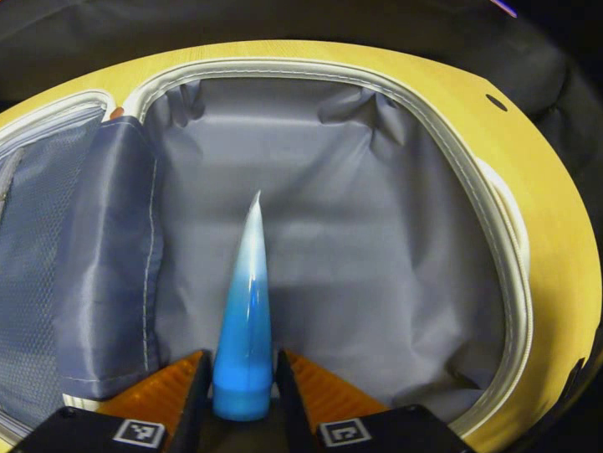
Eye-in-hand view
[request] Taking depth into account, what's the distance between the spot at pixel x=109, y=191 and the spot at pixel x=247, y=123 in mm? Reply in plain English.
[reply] I'd say 144 millimetres.
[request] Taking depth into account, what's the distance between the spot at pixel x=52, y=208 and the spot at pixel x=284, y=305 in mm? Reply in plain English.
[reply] I'd say 169 millimetres.
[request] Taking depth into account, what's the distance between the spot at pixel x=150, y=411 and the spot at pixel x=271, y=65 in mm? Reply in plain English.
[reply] I'd say 249 millimetres.
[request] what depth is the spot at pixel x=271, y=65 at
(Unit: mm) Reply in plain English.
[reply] Approximately 173 millimetres.
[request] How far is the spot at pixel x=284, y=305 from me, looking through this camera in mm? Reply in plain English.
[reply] Close to 151 millimetres.
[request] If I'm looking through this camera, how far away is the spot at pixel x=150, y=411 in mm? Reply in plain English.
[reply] Close to 60 millimetres.
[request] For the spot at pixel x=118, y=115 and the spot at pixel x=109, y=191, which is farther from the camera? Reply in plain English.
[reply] Farther: the spot at pixel x=118, y=115
